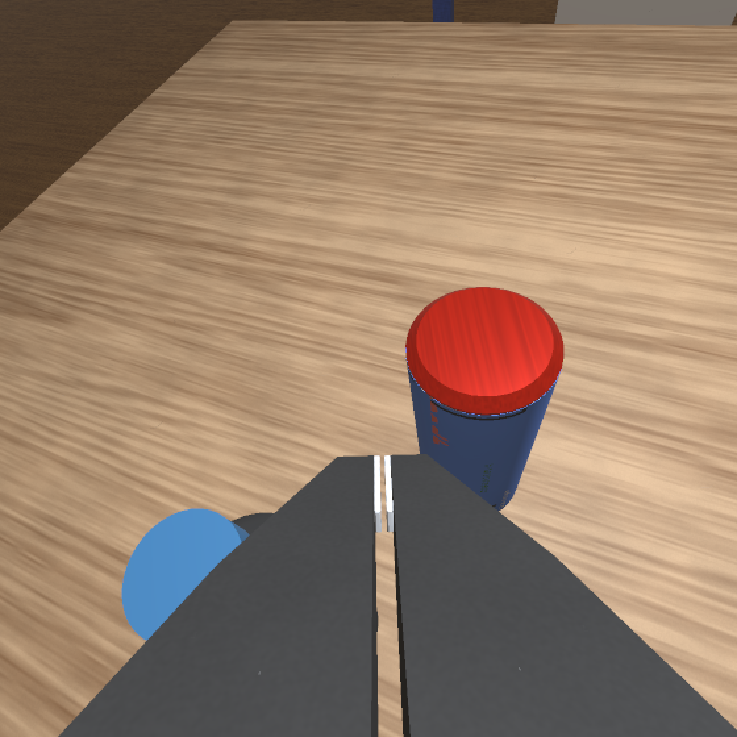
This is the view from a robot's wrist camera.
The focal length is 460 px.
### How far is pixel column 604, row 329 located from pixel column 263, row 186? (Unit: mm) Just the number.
331

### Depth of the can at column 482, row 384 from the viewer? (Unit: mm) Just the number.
146

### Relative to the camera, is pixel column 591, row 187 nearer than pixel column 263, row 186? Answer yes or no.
Yes.

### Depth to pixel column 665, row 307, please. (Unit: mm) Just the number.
308

